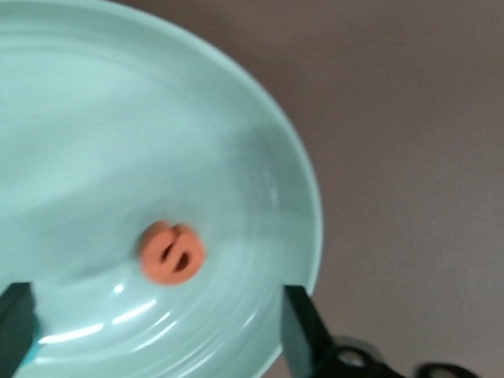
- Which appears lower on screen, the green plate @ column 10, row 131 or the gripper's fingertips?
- the gripper's fingertips
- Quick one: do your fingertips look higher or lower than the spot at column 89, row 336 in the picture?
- higher
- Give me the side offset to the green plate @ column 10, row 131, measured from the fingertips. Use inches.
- left by 2.0 inches
